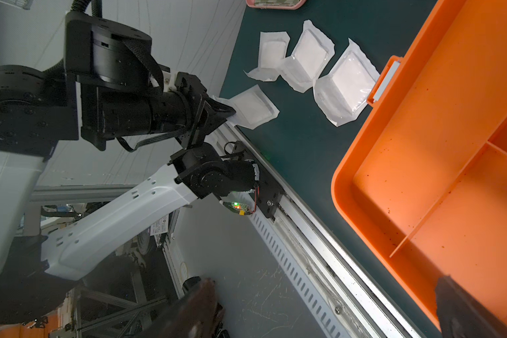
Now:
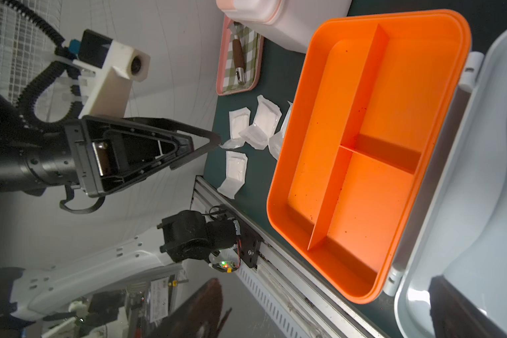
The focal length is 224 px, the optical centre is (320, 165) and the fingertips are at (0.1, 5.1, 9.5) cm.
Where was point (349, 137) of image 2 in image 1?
[499, 130]
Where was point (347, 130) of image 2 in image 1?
[504, 122]
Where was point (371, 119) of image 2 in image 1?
out of view
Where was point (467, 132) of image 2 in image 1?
out of view
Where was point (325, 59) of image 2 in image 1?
out of view
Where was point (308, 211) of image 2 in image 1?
[385, 202]
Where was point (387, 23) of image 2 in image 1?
out of view
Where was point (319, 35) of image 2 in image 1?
out of view
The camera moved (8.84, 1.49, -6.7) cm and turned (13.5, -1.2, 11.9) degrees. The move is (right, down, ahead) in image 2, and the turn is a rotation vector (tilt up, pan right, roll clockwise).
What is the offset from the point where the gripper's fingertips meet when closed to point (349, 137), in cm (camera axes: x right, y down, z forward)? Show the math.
Same point in image 1: (499, 130)
Lens distortion: small
Without the rotation = (499, 130) rotated by (-13.5, 1.2, -11.9) degrees = (496, 146)
Parallax in x = 496 − 349 = 147 px
Pixels from centre = 496 − 320 = 176 px
Depth = (focal length × move right − pixels from centre × move ahead) / parallax = (224 × 8.84 − 176 × (-6.7)) / 147 = (1980.16 − (-1179.2)) / 147 = 3159.36 / 147 = 21.5 cm
Right of the camera = (x − centre x) × depth / focal length = (349 − 320) × 21.5 / 224 = 2.8 cm
Down from the camera = (y − centre y) × depth / focal length = (137 − 165) × 21.5 / 224 = -2.7 cm
From the fingertips = (right, down, depth) − fingertips = (2.8, -2.7, 21.5) − (0.1, 5.1, 9.5) = (2.7, -7.8, 12.0) cm
Would closing now pinch that exact spot? no
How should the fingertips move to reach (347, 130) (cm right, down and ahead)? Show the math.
Same point in image 1: (504, 122)
Lens distortion: small
Without the rotation = (504, 122) rotated by (-13.5, 1.2, -11.9) degrees = (498, 138)
Parallax in x = 498 − 347 = 151 px
Pixels from centre = 498 − 320 = 178 px
Depth = (focal length × move right − pixels from centre × move ahead) / parallax = (224 × 8.84 − 178 × (-6.7)) / 151 = (1980.16 − (-1192.6)) / 151 = 3172.76 / 151 = 21.0 cm
Right of the camera ≈ 2.5 cm
Down from the camera ≈ -3.1 cm
From the fingertips = (right, down, depth) − fingertips = (2.5, -3.1, 21.0) − (0.1, 5.1, 9.5) = (2.4, -8.2, 11.5) cm
Would closing now pinch that exact spot? no
